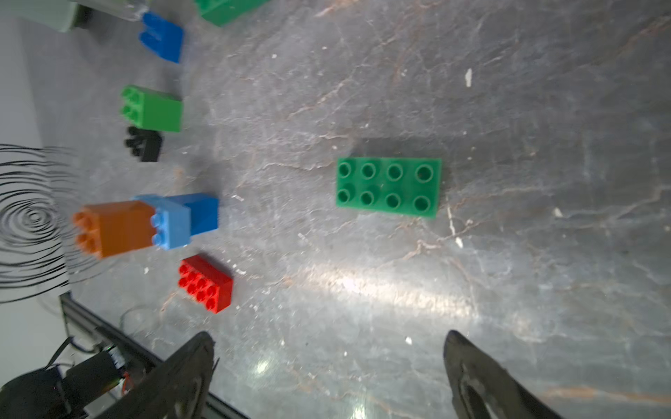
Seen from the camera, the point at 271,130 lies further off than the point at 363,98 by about 4 cm.
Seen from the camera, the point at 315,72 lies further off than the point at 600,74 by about 7 cm.
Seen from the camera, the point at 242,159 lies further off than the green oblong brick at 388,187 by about 8 cm.
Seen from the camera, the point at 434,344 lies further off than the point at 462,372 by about 8 cm.
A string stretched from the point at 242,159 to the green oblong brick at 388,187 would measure 15 cm.
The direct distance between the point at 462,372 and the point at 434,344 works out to 9 cm.
